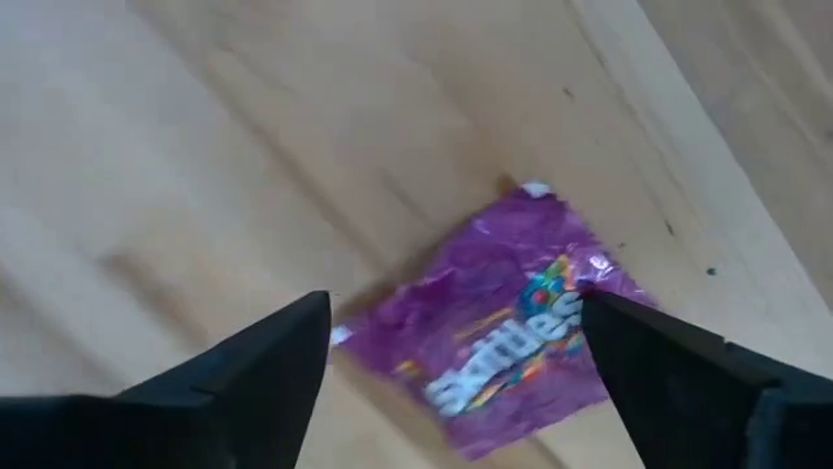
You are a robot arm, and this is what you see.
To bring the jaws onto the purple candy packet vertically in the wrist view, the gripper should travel 0.02 m down.
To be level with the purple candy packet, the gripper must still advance 0.02 m.
